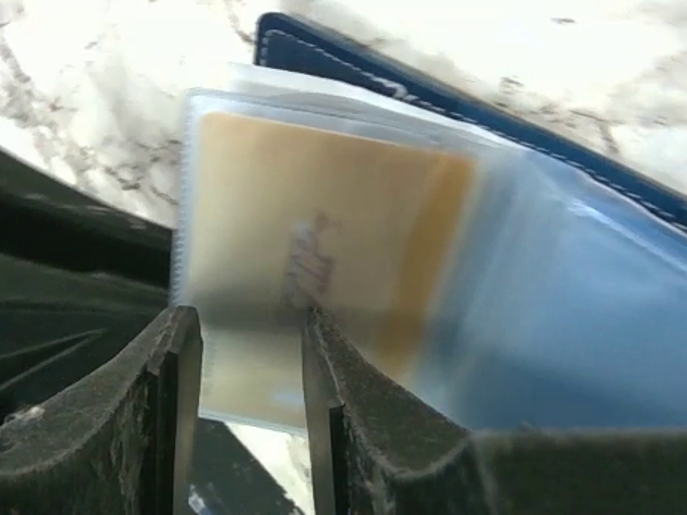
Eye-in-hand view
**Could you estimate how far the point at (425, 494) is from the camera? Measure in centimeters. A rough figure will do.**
Roughly 4 cm.

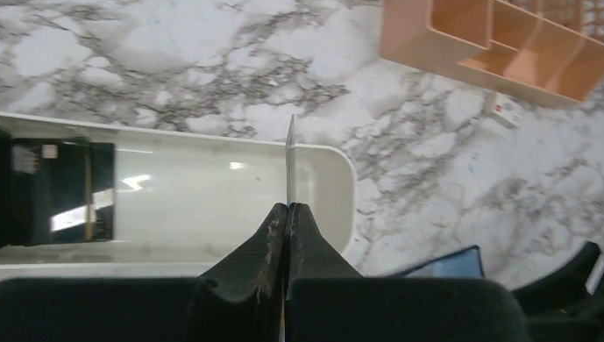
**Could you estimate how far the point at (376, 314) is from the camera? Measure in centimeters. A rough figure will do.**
Roughly 3 cm.

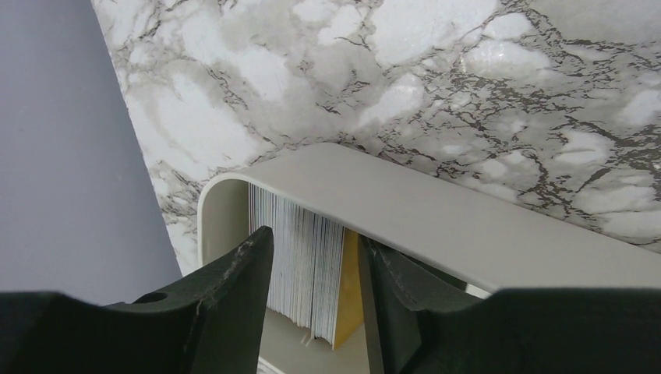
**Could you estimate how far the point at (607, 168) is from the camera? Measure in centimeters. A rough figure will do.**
Roughly 14 cm.

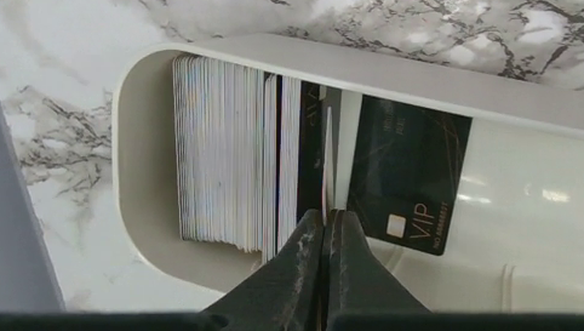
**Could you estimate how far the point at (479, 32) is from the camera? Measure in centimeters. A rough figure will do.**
Roughly 22 cm.

